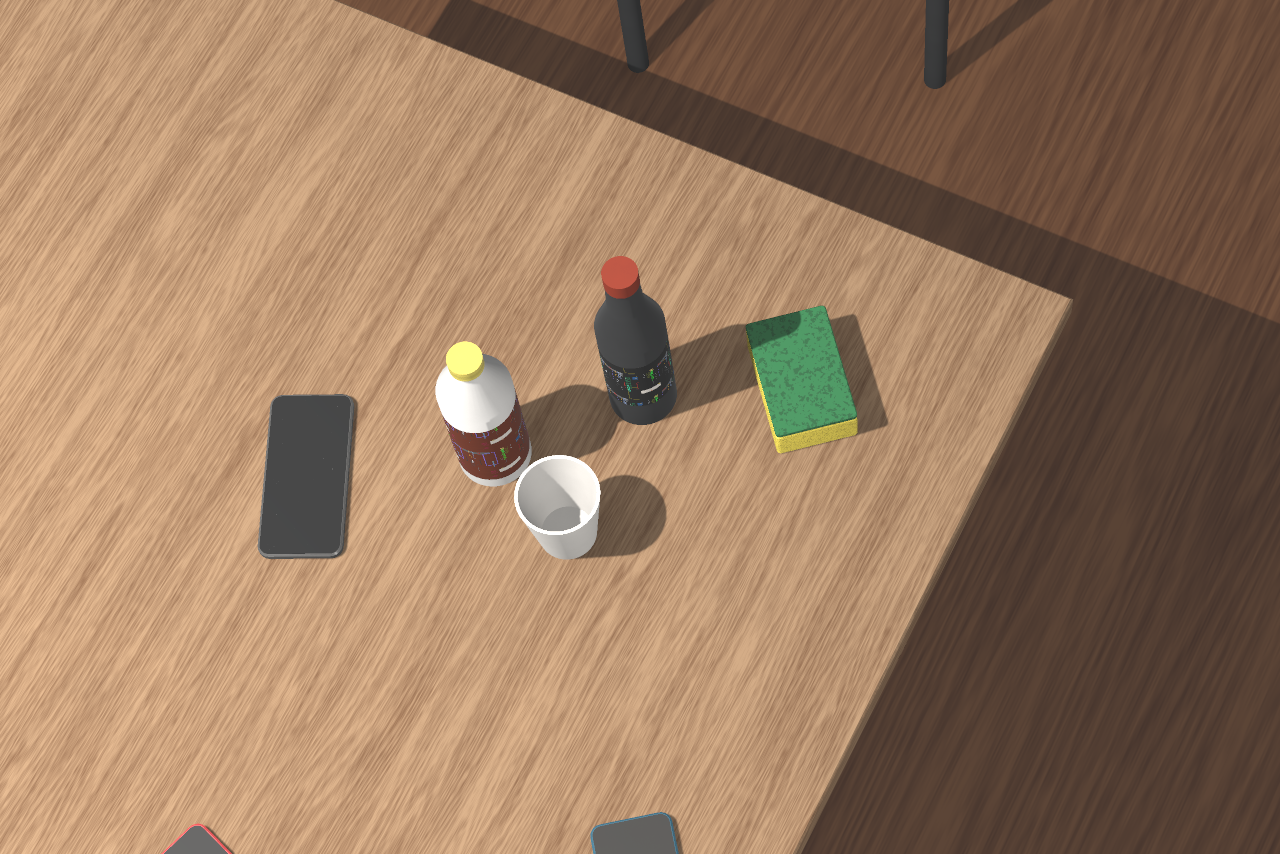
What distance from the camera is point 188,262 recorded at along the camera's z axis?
2.454m

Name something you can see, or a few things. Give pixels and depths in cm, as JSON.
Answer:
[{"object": "bottle", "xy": [634, 347], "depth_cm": 221.6}]

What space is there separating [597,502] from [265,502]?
1.020ft

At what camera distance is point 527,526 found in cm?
224.0

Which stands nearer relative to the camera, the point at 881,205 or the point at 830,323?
the point at 830,323

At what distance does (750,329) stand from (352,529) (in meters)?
0.388

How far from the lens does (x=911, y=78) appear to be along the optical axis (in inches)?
133.76

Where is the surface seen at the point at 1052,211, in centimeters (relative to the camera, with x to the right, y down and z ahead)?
(50.9, -26.6, 330.2)

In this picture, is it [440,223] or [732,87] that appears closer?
[440,223]

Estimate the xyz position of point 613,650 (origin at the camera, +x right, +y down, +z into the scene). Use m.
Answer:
(-0.022, 0.189, 2.264)

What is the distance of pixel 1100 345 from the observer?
322.2 cm

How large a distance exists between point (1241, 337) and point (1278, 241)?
140 mm

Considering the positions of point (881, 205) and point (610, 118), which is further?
point (881, 205)

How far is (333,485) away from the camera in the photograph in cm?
234.0

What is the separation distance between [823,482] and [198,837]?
60.7 cm

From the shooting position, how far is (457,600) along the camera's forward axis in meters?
2.294

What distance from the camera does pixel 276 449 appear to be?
2359mm

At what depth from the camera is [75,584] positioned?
7.645ft
